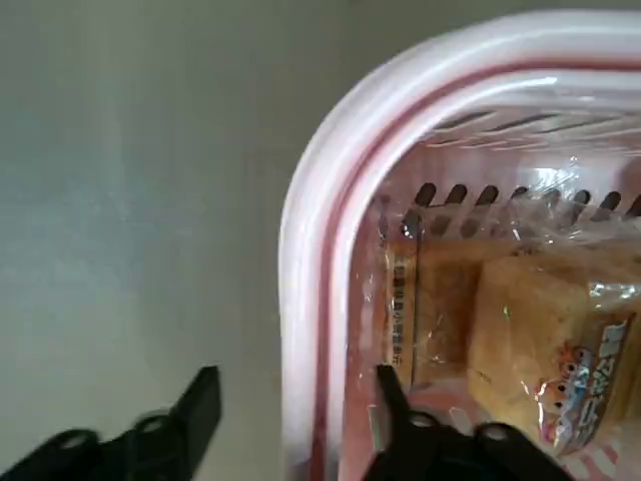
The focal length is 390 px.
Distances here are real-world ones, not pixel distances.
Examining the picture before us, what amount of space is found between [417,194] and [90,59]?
194 millimetres

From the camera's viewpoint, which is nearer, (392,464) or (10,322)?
(392,464)

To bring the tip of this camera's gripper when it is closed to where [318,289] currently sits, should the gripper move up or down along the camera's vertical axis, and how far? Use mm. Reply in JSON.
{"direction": "up", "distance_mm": 45}

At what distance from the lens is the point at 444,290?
0.185m

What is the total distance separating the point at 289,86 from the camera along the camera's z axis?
21.1cm

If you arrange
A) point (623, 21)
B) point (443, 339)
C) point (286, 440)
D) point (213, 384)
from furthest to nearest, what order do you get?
point (443, 339)
point (213, 384)
point (286, 440)
point (623, 21)

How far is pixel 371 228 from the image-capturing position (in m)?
0.220

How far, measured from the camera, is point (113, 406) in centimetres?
25.7

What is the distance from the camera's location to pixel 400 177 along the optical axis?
0.220 m

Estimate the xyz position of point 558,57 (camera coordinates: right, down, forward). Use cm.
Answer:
(4.4, -3.4, 7.1)

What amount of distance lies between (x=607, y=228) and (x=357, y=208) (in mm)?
214

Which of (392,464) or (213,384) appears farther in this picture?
(213,384)

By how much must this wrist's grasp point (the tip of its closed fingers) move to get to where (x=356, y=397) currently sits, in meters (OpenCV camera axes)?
(0.029, 0.039, 0.078)

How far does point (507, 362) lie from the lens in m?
0.158

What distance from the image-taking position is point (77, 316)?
0.794 ft

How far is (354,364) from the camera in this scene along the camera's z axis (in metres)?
0.231

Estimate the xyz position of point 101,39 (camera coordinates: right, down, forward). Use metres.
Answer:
(-0.118, -0.108, 0.206)

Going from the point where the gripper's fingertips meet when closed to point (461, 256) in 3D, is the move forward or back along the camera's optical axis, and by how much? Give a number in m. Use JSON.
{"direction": "forward", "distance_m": 0.026}

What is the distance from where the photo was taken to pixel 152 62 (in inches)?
8.20

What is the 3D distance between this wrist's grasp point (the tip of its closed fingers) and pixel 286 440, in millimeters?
62

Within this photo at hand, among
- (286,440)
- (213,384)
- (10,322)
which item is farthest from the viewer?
(10,322)

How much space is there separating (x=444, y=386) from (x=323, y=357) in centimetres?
13.8

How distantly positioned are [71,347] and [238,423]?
0.390ft

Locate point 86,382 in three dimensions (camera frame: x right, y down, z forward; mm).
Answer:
(-155, 92, 253)

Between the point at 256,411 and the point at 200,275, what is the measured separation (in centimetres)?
10.0

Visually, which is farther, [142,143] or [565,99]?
[142,143]

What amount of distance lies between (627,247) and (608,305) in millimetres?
49
